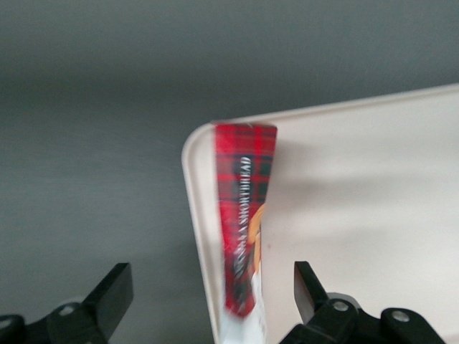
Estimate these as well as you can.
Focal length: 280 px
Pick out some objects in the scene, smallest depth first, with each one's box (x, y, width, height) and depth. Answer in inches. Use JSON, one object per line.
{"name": "red plaid shortbread packet", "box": [215, 123, 62, 221], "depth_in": 6.5}
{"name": "white plastic tray", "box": [182, 85, 277, 258], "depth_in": 10.8}

